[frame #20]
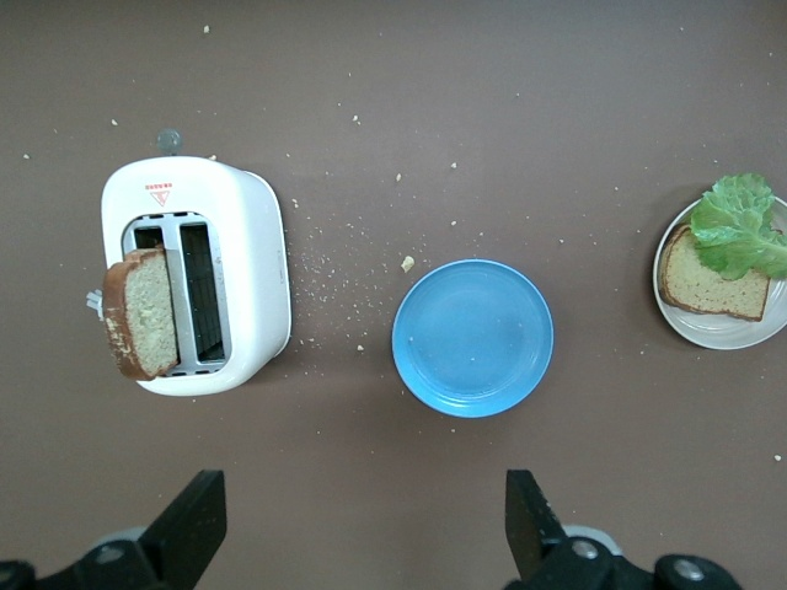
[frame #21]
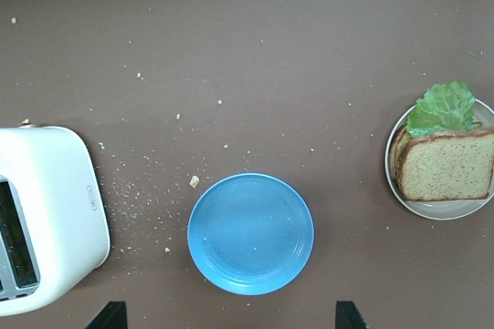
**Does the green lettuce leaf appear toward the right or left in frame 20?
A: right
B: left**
A: right

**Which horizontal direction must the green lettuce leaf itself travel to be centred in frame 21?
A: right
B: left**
B: left

